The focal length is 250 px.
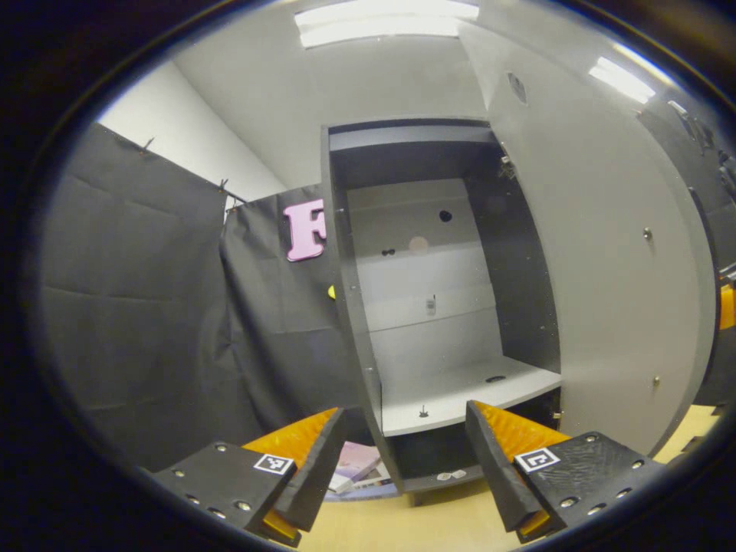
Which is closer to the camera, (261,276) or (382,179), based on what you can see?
(382,179)

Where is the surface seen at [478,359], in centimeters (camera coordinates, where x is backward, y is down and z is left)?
(-63.1, 28.1, -32.1)

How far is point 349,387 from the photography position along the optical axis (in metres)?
0.903

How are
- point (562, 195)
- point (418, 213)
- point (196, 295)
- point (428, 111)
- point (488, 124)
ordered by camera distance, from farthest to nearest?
point (428, 111), point (196, 295), point (418, 213), point (488, 124), point (562, 195)

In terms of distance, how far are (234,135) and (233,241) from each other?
1.706 meters

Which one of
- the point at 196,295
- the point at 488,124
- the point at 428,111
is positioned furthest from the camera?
the point at 428,111

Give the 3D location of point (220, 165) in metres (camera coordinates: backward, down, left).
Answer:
(-1.606, -1.052, 1.287)

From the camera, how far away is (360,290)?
66.7cm

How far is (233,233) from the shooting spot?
1.169m

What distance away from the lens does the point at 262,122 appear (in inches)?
70.19

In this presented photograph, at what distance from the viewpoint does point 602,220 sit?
21.1cm

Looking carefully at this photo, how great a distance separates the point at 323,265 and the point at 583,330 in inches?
40.14

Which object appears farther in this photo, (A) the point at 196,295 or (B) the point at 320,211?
(B) the point at 320,211

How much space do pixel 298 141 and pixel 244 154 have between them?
24.10 inches

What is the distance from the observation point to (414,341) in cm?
65.2

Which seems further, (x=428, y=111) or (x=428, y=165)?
(x=428, y=111)

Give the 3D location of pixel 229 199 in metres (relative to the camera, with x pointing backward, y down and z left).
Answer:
(-1.329, -0.549, 0.904)

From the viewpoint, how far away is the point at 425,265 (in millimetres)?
678

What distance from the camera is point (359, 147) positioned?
0.464m

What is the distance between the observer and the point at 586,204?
0.235 m

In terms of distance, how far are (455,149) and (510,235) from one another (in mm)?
274

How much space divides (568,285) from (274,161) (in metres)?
3.094

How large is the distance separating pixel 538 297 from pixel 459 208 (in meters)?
0.413
